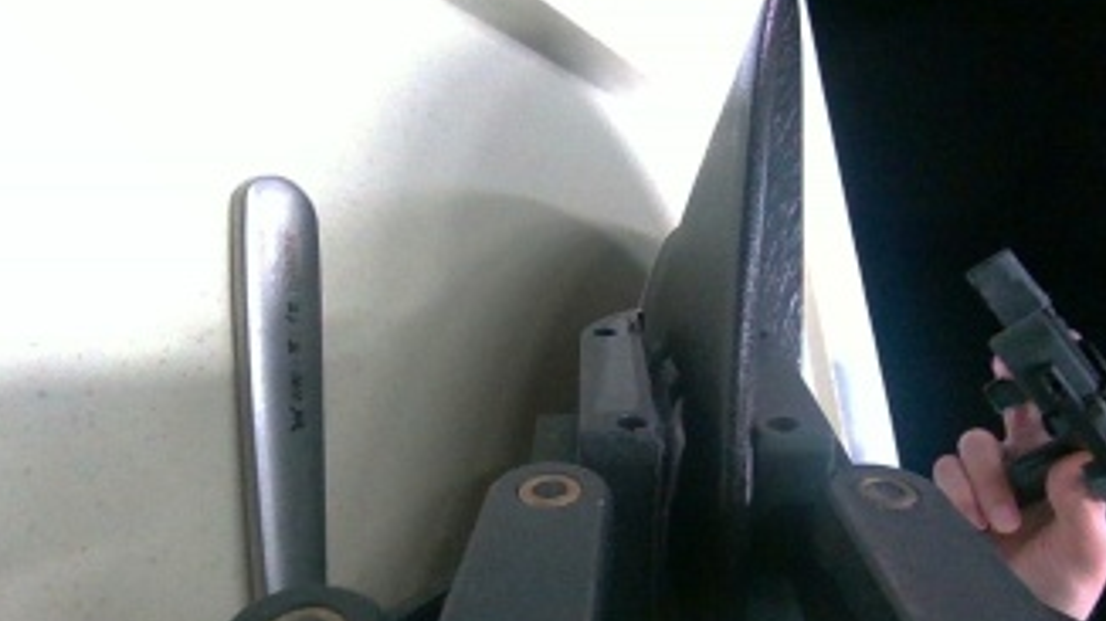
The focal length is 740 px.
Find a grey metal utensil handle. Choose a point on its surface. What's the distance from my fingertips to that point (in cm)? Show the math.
Where the fingertips would meet: at (667, 403), depth ≈ 11.4 cm
Grey metal utensil handle: at (273, 212), depth ≈ 10.9 cm
Ahead = object depth − fingertip depth = 10.9 − 11.4 = -0.5 cm
Right of the fingertips ≈ -5.9 cm
Down from the fingertips ≈ -2.9 cm
Total distance = √(ahead² + right² + down²) = √((-0.5)² + (-5.9)² + (-2.9)²) = 6.6 cm
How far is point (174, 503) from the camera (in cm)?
9.0
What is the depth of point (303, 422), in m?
0.107
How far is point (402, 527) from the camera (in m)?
0.121
